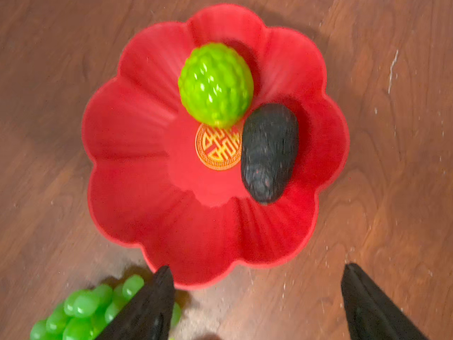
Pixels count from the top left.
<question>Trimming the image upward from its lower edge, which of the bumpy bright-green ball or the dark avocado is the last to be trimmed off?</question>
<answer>the bumpy bright-green ball</answer>
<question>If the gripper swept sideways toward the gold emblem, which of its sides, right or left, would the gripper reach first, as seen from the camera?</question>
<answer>right</answer>
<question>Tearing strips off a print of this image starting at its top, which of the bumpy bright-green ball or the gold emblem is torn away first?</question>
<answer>the bumpy bright-green ball</answer>
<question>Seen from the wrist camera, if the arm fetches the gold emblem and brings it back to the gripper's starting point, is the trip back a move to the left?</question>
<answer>no</answer>
